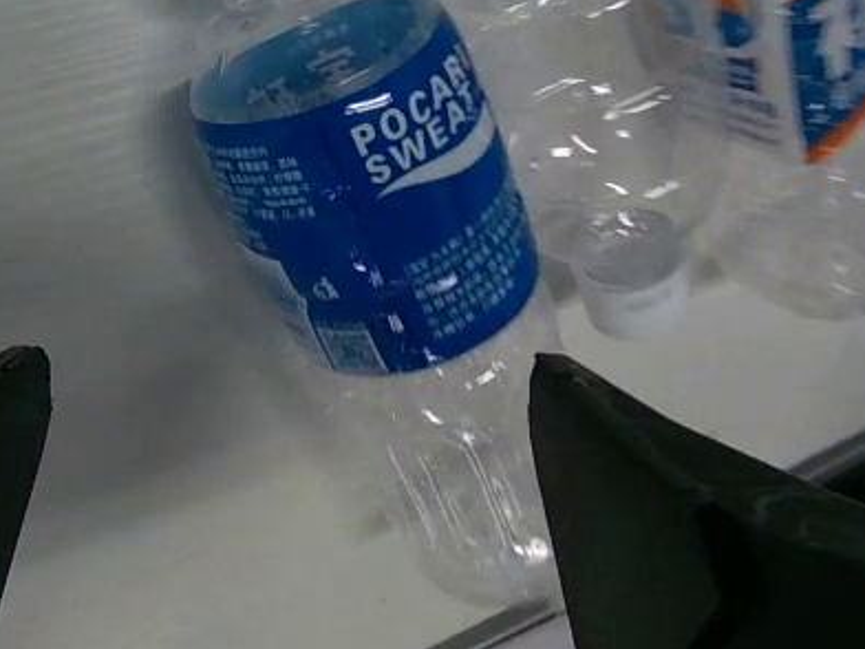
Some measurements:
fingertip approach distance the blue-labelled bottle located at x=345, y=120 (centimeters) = 5
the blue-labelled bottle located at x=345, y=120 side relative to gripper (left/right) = right
